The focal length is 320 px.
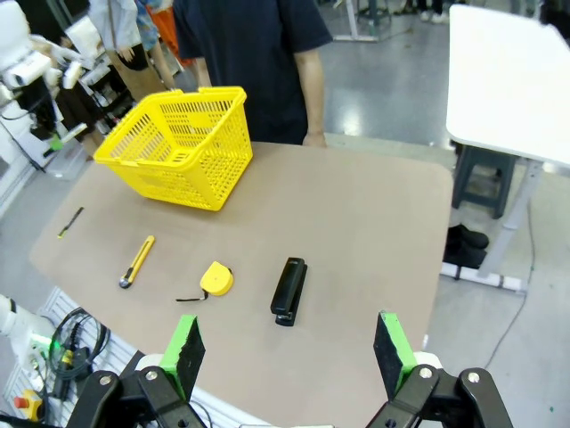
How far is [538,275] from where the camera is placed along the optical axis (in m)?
1.249

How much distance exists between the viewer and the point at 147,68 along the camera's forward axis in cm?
189.3

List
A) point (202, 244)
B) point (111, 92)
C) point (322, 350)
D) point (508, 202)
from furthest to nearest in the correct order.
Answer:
point (111, 92), point (508, 202), point (202, 244), point (322, 350)

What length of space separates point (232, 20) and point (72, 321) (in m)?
0.985

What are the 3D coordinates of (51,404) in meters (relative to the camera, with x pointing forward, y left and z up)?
(0.675, 0.703, -0.542)

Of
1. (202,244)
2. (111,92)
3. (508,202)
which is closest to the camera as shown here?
(202,244)

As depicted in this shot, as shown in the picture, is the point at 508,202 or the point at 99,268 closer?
the point at 99,268

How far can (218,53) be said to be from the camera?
0.790 m

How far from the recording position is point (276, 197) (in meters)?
0.717

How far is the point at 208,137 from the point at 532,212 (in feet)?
5.722

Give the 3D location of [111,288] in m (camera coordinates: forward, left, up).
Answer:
(0.689, 0.415, -0.155)

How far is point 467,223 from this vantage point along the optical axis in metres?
1.541

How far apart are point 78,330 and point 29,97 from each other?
0.698 m

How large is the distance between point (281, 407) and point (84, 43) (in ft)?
12.101

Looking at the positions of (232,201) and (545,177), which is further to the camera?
(545,177)

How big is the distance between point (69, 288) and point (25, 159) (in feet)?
12.977

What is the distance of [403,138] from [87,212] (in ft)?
6.218

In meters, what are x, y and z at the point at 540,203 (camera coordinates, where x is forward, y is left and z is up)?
(1.453, -1.461, 0.113)

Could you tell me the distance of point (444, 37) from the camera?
2757mm

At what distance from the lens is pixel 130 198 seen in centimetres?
86.5

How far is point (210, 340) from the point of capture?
0.557m

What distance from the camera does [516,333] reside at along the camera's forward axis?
1145 mm

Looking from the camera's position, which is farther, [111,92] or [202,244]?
[111,92]
